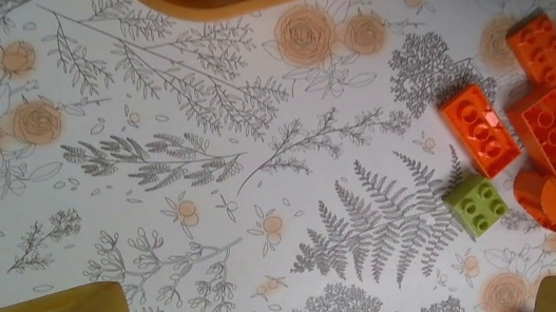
- Sweeping sideways from the photo's centre, which direction gets you to the edge without ever passing the lime green studded plastic brick at column 478, row 205, left or right?
- Left
- A curtain is lowered over the photo from its top edge. Which of the lime green studded plastic brick at column 478, row 205 or the orange brick at column 471, row 115 gets covered first?
- The orange brick
